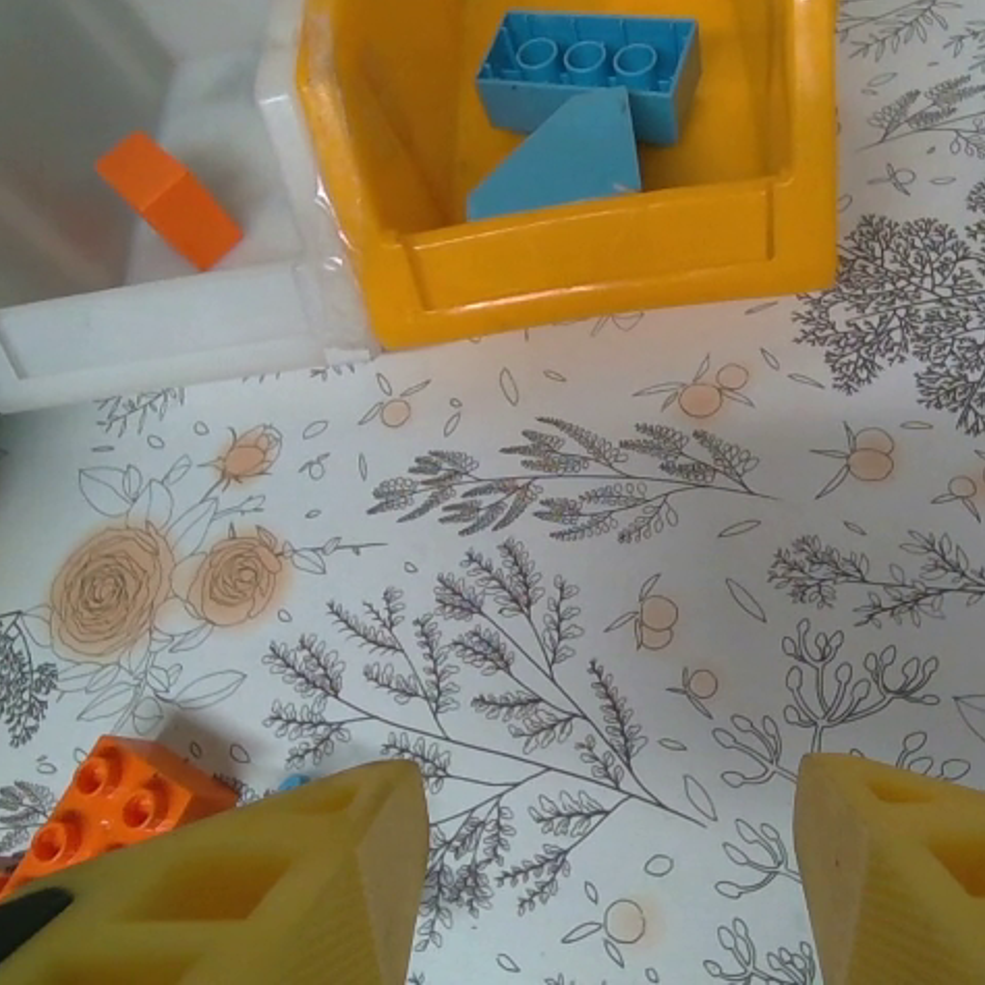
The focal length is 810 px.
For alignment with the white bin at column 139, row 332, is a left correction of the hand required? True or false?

true

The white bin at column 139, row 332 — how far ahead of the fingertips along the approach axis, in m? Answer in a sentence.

The remaining forward travel before the fingers are even with the white bin at column 139, row 332 is 0.143 metres.

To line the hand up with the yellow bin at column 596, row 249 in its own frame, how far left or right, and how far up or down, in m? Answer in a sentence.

In the tool frame, pointing the fingers straight at the yellow bin at column 596, row 249 calls for a shift of 0.001 metres left and 0.040 metres up.

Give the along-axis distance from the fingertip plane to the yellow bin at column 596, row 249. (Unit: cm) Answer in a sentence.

Depth-wise, along the approach, the yellow bin at column 596, row 249 lies in front of the fingers by 13.6 centimetres.

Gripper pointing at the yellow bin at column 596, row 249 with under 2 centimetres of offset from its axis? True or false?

false

